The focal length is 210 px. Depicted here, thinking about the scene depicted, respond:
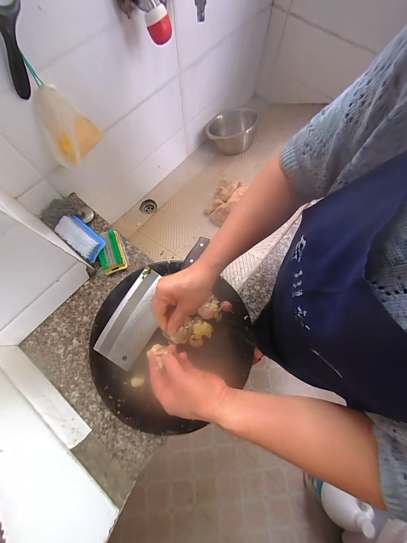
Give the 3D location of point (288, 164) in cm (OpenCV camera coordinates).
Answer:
(11.7, -14.8, 29.3)

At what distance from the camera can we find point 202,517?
902 millimetres

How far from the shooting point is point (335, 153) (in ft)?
0.770

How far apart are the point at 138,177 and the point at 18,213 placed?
13.49 inches

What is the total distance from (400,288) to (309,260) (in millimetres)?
100

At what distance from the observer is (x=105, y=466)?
0.367m

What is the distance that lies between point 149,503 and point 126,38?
157.8 cm

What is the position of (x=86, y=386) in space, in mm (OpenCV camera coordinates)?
(-235, 231, 427)

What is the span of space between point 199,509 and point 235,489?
17.3 cm

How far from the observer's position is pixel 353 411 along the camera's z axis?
271 millimetres

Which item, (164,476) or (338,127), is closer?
(338,127)

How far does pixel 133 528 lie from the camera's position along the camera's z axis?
91.0 cm

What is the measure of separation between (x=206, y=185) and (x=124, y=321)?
52.3 centimetres

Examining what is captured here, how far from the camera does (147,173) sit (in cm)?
70.8

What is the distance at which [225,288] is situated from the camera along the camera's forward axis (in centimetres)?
44.9

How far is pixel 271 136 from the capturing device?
740mm

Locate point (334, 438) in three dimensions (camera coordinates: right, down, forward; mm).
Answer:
(152, 193, 246)

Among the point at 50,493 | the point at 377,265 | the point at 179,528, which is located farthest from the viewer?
the point at 179,528

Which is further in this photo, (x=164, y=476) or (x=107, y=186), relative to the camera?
(x=164, y=476)

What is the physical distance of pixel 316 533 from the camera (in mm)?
927

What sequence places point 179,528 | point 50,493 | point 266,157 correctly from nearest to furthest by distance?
point 50,493, point 266,157, point 179,528

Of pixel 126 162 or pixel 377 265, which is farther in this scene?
pixel 126 162

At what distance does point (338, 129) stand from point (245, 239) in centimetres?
16.1
